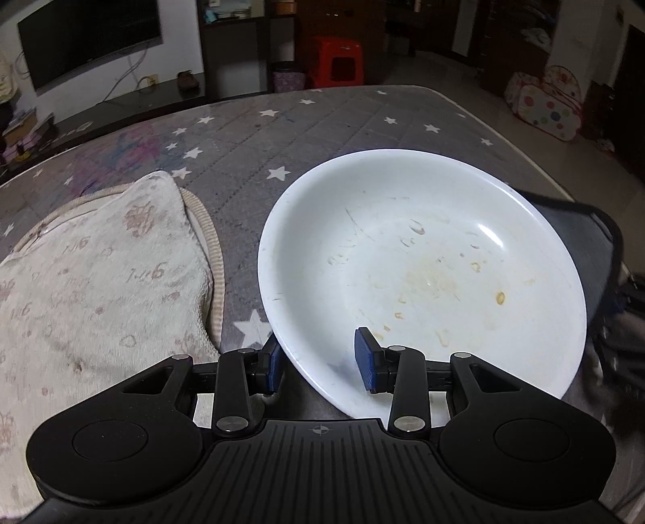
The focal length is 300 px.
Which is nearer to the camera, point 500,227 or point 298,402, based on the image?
point 298,402

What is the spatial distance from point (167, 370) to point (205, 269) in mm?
127

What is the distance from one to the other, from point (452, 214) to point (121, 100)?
2.185m

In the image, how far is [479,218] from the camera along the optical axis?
21.7 cm

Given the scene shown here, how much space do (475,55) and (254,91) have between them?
3443 millimetres

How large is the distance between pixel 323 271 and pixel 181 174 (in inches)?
7.93

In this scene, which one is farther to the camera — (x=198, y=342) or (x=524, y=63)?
(x=524, y=63)

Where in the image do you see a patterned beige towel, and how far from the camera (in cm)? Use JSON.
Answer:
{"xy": [92, 282], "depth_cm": 19.8}

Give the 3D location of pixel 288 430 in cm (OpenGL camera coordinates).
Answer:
(-0.7, -3.8, -6.2)

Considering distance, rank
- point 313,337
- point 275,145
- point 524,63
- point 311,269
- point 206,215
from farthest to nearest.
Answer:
1. point 524,63
2. point 275,145
3. point 206,215
4. point 311,269
5. point 313,337

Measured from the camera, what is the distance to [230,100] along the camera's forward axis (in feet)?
1.340

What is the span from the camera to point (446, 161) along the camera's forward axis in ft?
0.730

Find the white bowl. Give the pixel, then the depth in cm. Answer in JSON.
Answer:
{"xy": [423, 274], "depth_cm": 19.6}

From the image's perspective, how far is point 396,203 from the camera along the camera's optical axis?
22.7 centimetres

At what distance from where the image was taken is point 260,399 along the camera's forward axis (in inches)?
5.96

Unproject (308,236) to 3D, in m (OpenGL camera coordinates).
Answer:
(-0.008, 0.018, -0.192)

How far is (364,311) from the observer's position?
6.91 inches

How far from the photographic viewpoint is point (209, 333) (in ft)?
0.585

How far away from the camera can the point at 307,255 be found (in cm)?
18.5
